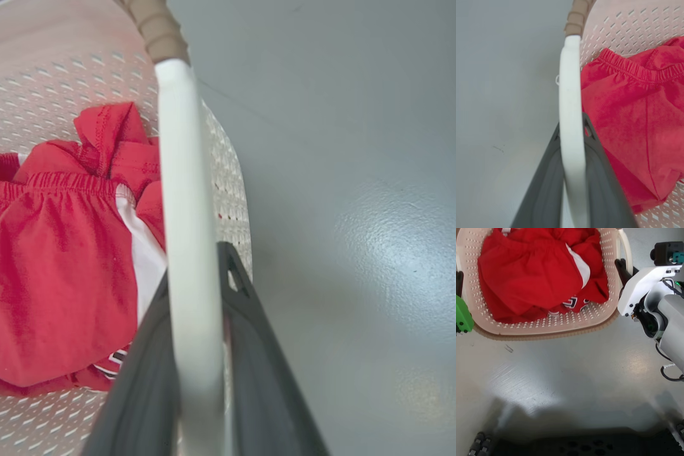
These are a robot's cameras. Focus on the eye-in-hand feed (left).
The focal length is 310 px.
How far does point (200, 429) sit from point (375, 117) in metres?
0.19

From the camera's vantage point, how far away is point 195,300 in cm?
6.8

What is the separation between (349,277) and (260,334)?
0.481ft

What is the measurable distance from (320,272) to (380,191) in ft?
0.20

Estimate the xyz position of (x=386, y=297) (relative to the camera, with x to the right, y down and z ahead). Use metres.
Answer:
(0.092, 0.040, 0.190)

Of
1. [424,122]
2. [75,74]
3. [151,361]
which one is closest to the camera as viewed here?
[151,361]

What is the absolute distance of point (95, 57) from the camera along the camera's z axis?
0.14 m

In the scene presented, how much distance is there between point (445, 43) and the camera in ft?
0.60

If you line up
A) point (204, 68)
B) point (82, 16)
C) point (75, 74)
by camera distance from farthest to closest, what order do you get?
point (204, 68) > point (75, 74) > point (82, 16)

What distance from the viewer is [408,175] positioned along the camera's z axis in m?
0.19

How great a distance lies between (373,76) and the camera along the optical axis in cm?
19.3

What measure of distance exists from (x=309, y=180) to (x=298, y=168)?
0.01 meters

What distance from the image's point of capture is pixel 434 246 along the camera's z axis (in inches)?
7.20

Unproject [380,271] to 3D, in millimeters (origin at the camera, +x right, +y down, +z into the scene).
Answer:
(89, 25, 191)

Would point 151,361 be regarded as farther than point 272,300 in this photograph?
No

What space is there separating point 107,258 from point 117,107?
3.65 inches

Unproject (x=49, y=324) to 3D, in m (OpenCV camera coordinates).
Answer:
(-0.095, 0.052, 0.157)

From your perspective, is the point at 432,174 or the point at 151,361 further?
the point at 432,174

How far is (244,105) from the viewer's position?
21.5 cm

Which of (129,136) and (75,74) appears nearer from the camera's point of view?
(75,74)

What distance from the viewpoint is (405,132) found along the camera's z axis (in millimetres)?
187

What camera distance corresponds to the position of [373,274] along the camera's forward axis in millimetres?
192

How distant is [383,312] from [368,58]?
15.2 cm
